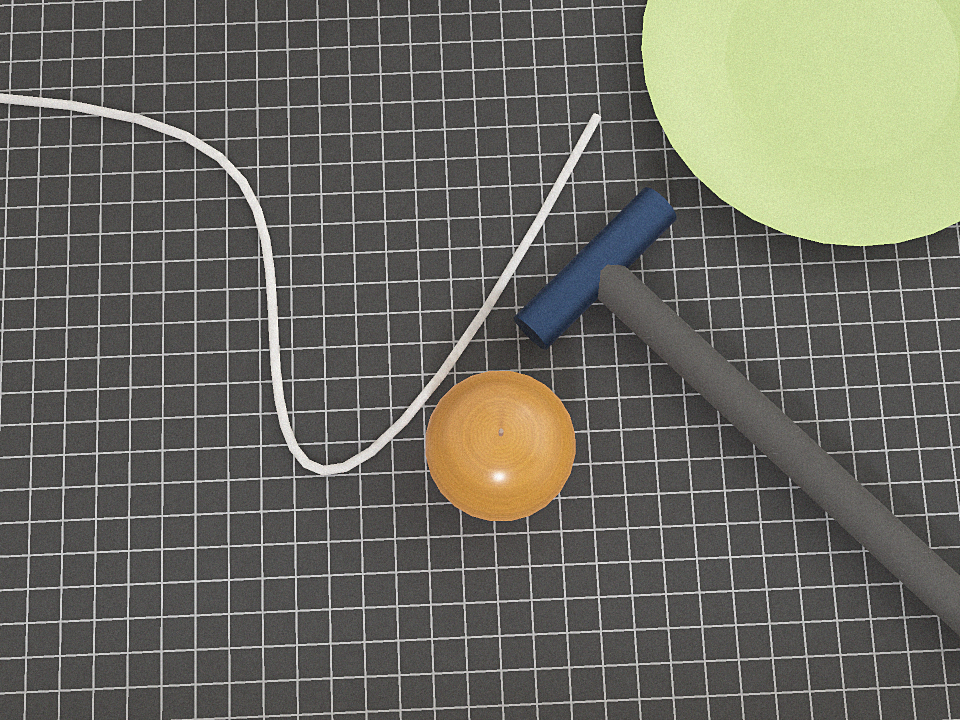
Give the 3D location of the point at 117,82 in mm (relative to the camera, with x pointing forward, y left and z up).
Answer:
(854, 222, 170)

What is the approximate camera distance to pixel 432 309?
0.821 m

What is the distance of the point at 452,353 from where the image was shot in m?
0.810

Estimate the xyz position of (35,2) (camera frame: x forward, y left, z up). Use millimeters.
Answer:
(866, 277, 222)

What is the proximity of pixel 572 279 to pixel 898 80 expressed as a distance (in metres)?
0.242

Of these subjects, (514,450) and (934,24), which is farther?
(934,24)

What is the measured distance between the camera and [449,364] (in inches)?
31.83

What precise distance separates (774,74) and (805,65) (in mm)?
20

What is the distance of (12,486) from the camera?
80.0 centimetres

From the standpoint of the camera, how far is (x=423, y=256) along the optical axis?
2.718ft

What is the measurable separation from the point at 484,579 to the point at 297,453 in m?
0.129

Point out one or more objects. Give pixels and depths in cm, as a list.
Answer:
- hammer [730, 393]: 78.4 cm

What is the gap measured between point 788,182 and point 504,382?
0.223 meters

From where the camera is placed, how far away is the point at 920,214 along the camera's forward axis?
2.677 feet

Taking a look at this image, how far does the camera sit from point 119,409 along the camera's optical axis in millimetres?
809

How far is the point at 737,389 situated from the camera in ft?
2.572

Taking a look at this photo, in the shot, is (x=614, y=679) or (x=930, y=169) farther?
(x=930, y=169)

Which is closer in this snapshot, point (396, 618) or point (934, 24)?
point (396, 618)
